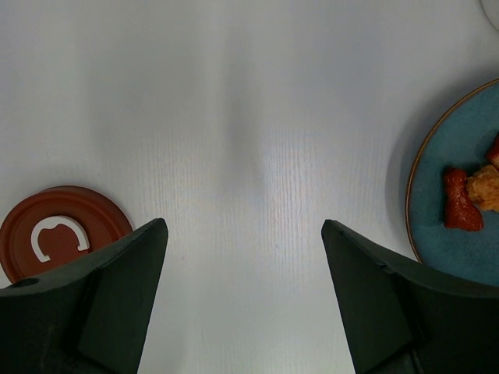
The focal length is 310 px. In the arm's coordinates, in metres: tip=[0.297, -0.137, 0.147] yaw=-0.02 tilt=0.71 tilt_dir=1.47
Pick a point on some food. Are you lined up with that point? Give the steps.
Food: pixel (463, 216)
Spot straight below the gripper: (238, 187)
Gap right in the picture ~ 0.202 m
Gap up in the picture ~ -0.022 m
Picture right, in the arm's axes = (cos(yaw), sin(yaw)) = (cos(-0.02), sin(-0.02)) = (1.000, -0.020)
Picture up, in the arm's axes = (-sin(yaw), cos(yaw)) = (0.020, 1.000)
Move = gap right * picture right + gap up * picture up = 0.202 * (1.000, -0.020) + (-0.022) * (0.020, 1.000) = (0.202, -0.026) m
Target = tip + move = (0.297, -0.137) + (0.202, -0.026) = (0.499, -0.163) m
Distance to move = sqrt(0.202**2 + (-0.026)**2) = 0.204 m
Lined up (within 0.02 m)? 0.204 >= 0.02, so no
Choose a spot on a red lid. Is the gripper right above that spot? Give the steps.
Red lid: pixel (65, 222)
Spot straight below the gripper: (238, 187)
Gap right in the picture ~ -0.152 m
Gap up in the picture ~ -0.030 m
Picture right, in the arm's axes = (cos(yaw), sin(yaw)) = (cos(-0.02), sin(-0.02)) = (1.000, -0.020)
Picture up, in the arm's axes = (-sin(yaw), cos(yaw)) = (0.020, 1.000)
Move = gap right * picture right + gap up * picture up = -0.152 * (1.000, -0.020) + (-0.030) * (0.020, 1.000) = (-0.153, -0.027) m
Target = tip + move = (0.297, -0.137) + (-0.153, -0.027) = (0.144, -0.164) m
Distance to move = sqrt((-0.153)**2 + (-0.027)**2) = 0.155 m
Lined up (within 0.02 m)? 0.155 >= 0.02, so no
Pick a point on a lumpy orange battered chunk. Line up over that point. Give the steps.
Lumpy orange battered chunk: pixel (482, 186)
Spot straight below the gripper: (238, 187)
Gap right in the picture ~ 0.211 m
Gap up in the picture ~ 0.006 m
Picture right, in the arm's axes = (cos(yaw), sin(yaw)) = (cos(-0.02), sin(-0.02)) = (1.000, -0.020)
Picture up, in the arm's axes = (-sin(yaw), cos(yaw)) = (0.020, 1.000)
Move = gap right * picture right + gap up * picture up = 0.211 * (1.000, -0.020) + 0.006 * (0.020, 1.000) = (0.211, 0.002) m
Target = tip + move = (0.297, -0.137) + (0.211, 0.002) = (0.508, -0.135) m
Distance to move = sqrt(0.211**2 + 0.002**2) = 0.211 m
Already lined up (within 0.02 m)? 0.211 >= 0.02, so no
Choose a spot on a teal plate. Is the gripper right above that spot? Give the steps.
Teal plate: pixel (460, 140)
Spot straight below the gripper: (238, 187)
Gap right in the picture ~ 0.201 m
Gap up in the picture ~ 0.046 m
Picture right, in the arm's axes = (cos(yaw), sin(yaw)) = (cos(-0.02), sin(-0.02)) = (1.000, -0.020)
Picture up, in the arm's axes = (-sin(yaw), cos(yaw)) = (0.020, 1.000)
Move = gap right * picture right + gap up * picture up = 0.201 * (1.000, -0.020) + 0.046 * (0.020, 1.000) = (0.202, 0.042) m
Target = tip + move = (0.297, -0.137) + (0.202, 0.042) = (0.499, -0.095) m
Distance to move = sqrt(0.202**2 + 0.042**2) = 0.206 m
Lined up (within 0.02 m)? 0.206 >= 0.02, so no
